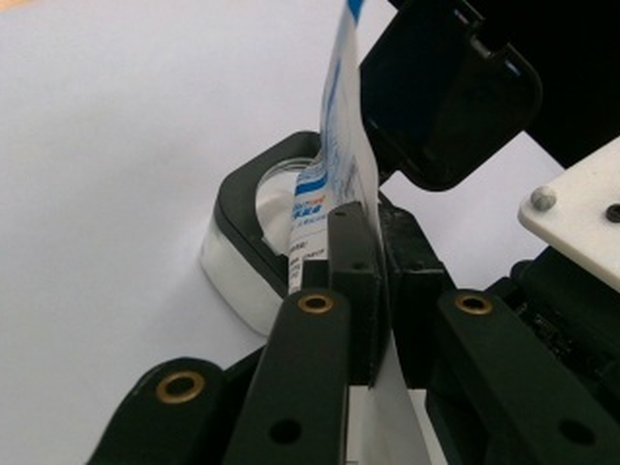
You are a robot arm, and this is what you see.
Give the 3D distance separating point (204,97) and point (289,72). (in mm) About 77mm apart.
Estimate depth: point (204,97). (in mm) Close to 301mm.
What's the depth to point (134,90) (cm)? Its depth is about 28.5cm.
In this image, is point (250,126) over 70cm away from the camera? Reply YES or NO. NO.
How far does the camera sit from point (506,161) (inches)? Approximately 15.2in.
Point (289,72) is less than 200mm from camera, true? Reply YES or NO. NO.
